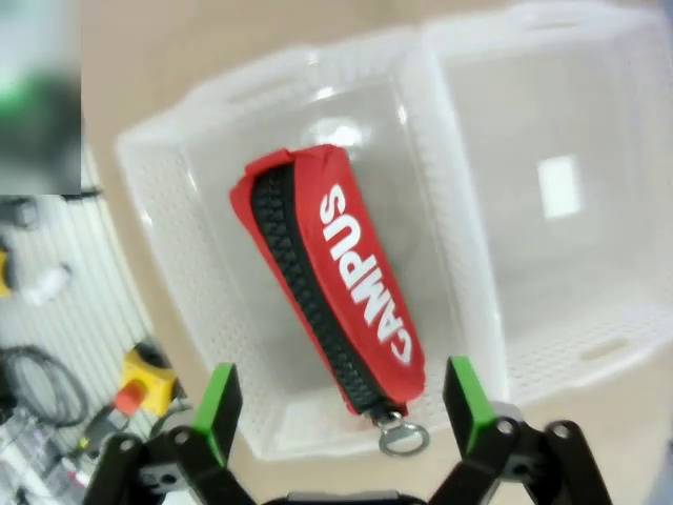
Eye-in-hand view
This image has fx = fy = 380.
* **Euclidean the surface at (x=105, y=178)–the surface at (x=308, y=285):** 24.2 cm
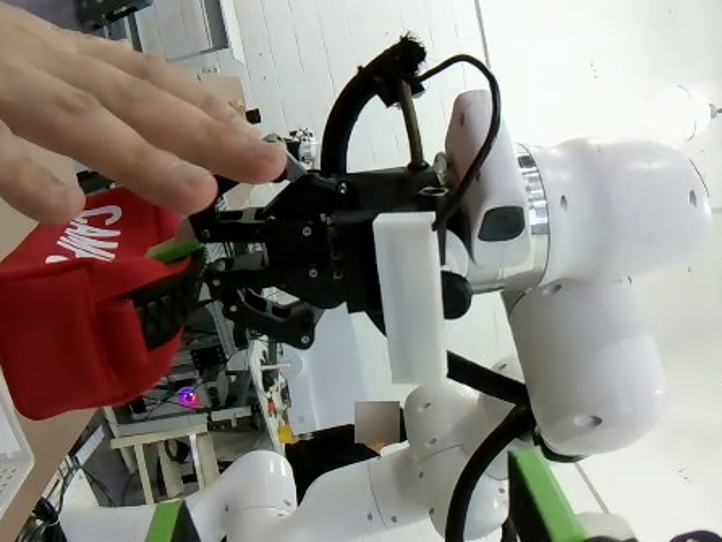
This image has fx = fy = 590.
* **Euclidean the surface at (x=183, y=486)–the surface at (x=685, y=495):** 293.5 cm
